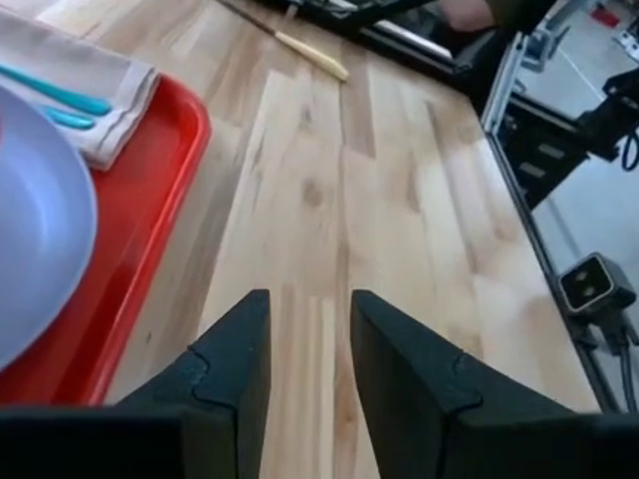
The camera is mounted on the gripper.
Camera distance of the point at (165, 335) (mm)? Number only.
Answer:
265
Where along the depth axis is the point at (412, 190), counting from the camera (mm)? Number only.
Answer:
501
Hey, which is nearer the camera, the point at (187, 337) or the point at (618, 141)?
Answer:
point at (187, 337)
